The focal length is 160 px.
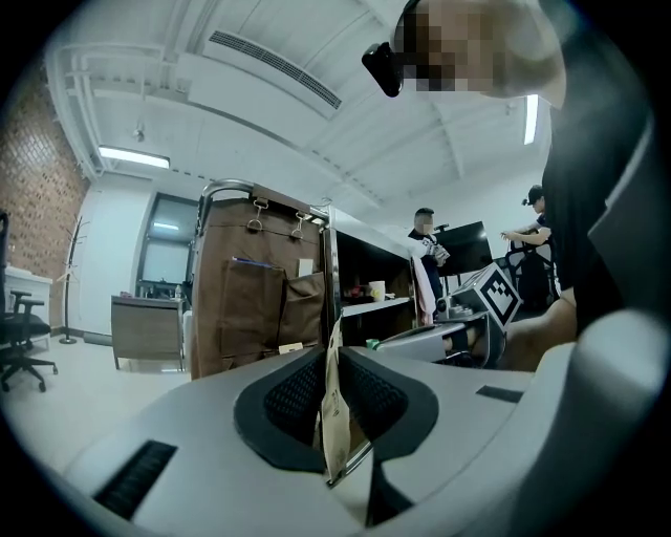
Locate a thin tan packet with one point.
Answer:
(333,419)

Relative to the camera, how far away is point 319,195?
3.370 m

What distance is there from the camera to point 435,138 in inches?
76.71

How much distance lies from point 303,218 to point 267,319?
254 millimetres

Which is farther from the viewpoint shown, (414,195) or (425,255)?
(414,195)

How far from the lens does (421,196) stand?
3.331 metres

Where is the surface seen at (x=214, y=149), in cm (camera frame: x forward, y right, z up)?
(169.9, -178.8, 175.0)

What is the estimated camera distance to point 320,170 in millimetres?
2609

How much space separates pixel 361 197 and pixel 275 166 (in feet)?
6.662

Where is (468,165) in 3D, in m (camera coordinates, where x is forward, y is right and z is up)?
(2.339, 2.768, 2.089)

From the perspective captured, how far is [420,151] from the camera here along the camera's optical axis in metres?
2.270

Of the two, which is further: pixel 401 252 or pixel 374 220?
pixel 374 220

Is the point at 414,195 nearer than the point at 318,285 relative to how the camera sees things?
No

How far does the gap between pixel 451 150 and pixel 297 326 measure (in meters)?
3.646

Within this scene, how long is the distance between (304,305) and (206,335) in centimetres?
20.6

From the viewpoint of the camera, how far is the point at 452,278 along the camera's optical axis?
246.6cm

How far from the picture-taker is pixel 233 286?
255mm

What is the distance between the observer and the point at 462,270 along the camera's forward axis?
232.1 cm
